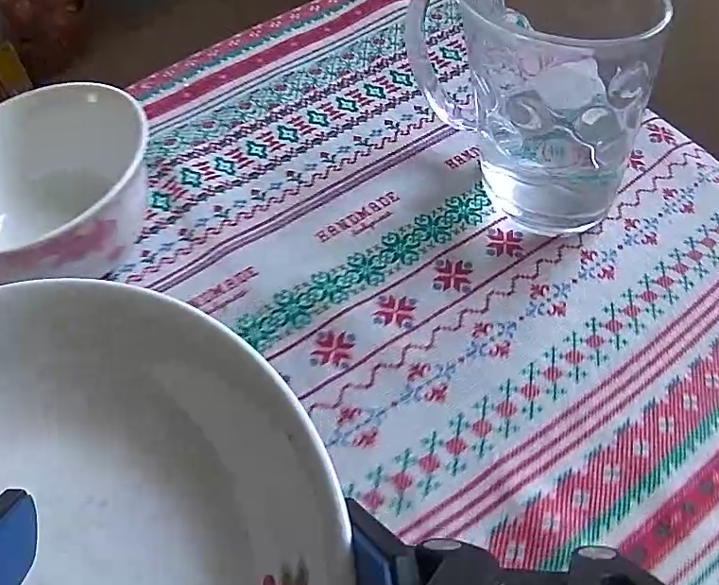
How far apart are the point at (341, 187) and the point at (232, 9) in real space, point to point?
[1] 131.4 centimetres
[2] 379.5 centimetres
[3] 223.3 centimetres
[4] 77.3 centimetres
[1] 131.4 centimetres
How far apart are the point at (362, 104) and the point at (321, 136) in real space, point to point?
[1] 5.8 centimetres
[2] 1.7 centimetres
[3] 3.2 centimetres
[3] 3.2 centimetres
How far apart are the point at (355, 266) and the point at (509, 25) in real space, point to point?
[1] 6.8 centimetres
[2] 11.2 centimetres
[2] 11.2 centimetres
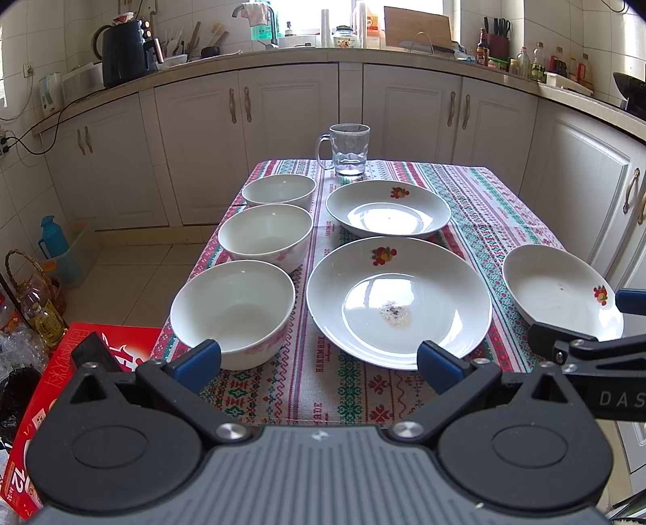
How far apart are the point at (346, 270) and the point at (472, 209) in real space, point to point?
[1] 51.8 centimetres
[2] 161.8 centimetres
[3] 91.5 centimetres
[4] 29.3 centimetres
[4] 29.3 centimetres
How far apart are the point at (544, 334) and the point at (146, 54) in real space, point to point?
[1] 147.7 centimetres
[2] 33.4 centimetres
[3] 15.8 centimetres
[4] 70.2 centimetres
[1] 147.7 centimetres
How far apart are the point at (225, 145) and the point at (383, 408) in real space, point to point?
[1] 113.8 centimetres
[2] 177.4 centimetres
[3] 431.2 centimetres
[4] 276.6 centimetres
[1] 113.8 centimetres
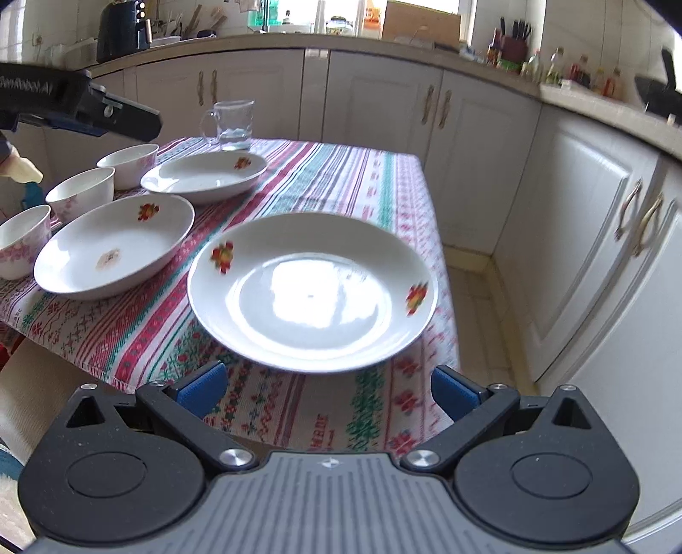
How far apart are the point at (496, 265) and the point at (506, 362) in real space, point to point?
[1] 10.1 centimetres
[2] 25.7 centimetres
[3] 40.8 centimetres
[4] 16.1 centimetres
[3] 40.8 centimetres
How far apart are the point at (196, 439) and the point at (423, 41) in real space, point to point?
[1] 608.0 centimetres
[2] 153.3 centimetres
[3] 305.3 centimetres
[2] 153.3 centimetres
How far apart are the point at (285, 151) and the point at (244, 370) in real space, point to point?
[1] 48.3 centimetres
[2] 22.1 centimetres
[3] 105.6 centimetres
[1] 48.3 centimetres
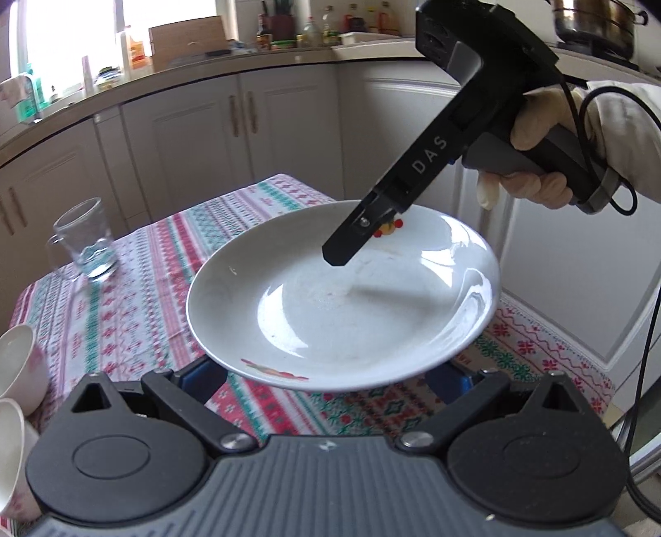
How far apart are the point at (241, 447) and the point at (286, 243) in real space, point to point?
[1] 16.9 centimetres
[2] 78.1 centimetres
[3] 7.9 centimetres
[4] 36.3 centimetres
[1] 16.9 centimetres
How far apart are the point at (80, 281) and the point at (493, 481) in real space, point to point?
[1] 107.0 centimetres
[2] 22.8 centimetres
[3] 49.4 centimetres
[3] 49.4 centimetres
How far apart are the point at (296, 153) and the point at (172, 162) in real space, point to point?
[1] 13.0 centimetres
[2] 23.8 centimetres
[3] 43.6 centimetres
[4] 79.8 centimetres
[3] 43.6 centimetres
